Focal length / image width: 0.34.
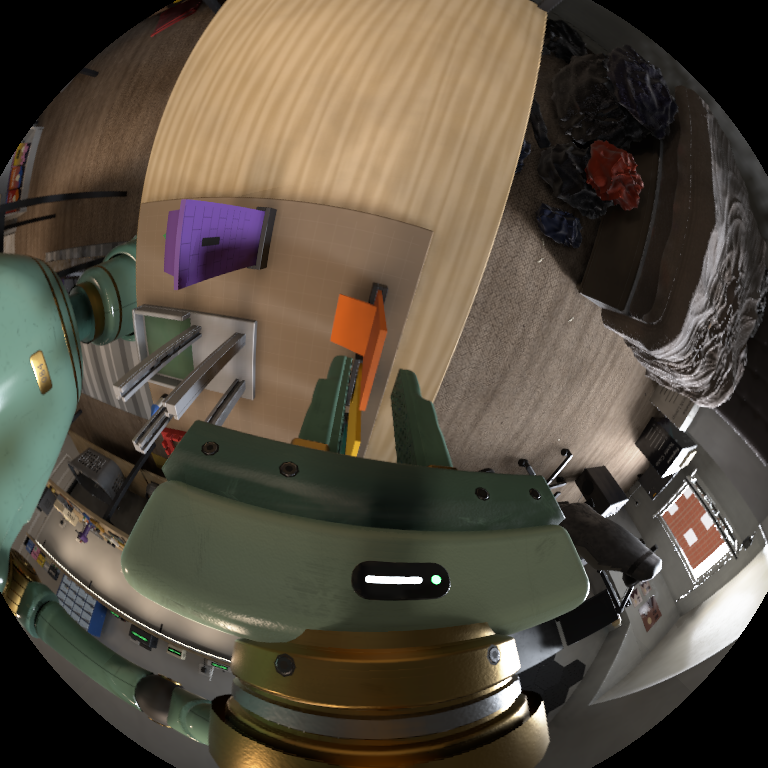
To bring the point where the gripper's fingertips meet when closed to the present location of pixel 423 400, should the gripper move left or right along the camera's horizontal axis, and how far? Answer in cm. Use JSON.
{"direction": "right", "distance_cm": 2.6}

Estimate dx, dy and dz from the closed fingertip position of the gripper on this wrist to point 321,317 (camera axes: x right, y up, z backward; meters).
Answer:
(-0.063, 0.071, -0.131)

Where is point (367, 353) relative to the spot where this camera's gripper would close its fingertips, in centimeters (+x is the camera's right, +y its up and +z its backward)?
(-0.6, 2.0, -5.0)

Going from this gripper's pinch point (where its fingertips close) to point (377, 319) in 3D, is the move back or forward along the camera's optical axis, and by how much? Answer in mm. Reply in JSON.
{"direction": "forward", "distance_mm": 27}

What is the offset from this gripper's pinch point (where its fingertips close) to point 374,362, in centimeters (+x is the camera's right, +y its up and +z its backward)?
(0.1, 0.9, -0.3)

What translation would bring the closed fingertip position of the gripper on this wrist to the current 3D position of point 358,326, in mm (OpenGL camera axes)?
(-15, 46, -72)

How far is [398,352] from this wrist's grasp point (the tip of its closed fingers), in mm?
178

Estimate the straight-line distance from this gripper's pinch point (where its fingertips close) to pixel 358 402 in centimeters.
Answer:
8.1

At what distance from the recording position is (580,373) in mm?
1319

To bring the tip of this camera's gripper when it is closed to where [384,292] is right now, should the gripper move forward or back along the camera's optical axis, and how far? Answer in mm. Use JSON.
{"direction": "forward", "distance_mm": 102}

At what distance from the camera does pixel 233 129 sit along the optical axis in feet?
0.532

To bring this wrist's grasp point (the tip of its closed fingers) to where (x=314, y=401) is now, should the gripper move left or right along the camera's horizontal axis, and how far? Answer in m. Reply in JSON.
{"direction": "left", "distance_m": 0.021}

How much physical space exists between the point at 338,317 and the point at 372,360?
95mm

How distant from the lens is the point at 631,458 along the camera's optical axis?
6.456ft

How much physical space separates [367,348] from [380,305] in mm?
37

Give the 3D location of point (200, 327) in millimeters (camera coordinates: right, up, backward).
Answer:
(-223, 69, -260)

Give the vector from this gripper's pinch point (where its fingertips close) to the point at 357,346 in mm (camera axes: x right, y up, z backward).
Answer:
(-17, 30, -80)

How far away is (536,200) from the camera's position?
83.4cm

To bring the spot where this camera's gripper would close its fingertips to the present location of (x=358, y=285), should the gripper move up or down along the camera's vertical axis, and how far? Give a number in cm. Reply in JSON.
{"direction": "up", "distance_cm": 10.2}

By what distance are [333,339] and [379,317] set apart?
87 mm
